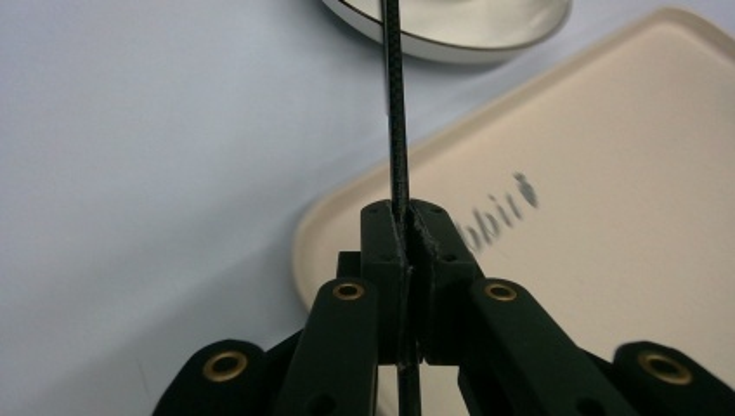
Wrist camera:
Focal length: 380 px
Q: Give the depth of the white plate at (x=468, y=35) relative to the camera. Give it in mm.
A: 243
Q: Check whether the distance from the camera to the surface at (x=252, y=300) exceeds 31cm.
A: no
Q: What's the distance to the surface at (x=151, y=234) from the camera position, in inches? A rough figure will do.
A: 6
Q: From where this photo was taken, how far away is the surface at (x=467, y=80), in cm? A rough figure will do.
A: 23
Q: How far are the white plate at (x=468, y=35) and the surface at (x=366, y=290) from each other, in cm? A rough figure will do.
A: 23
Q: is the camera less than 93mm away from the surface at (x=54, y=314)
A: no
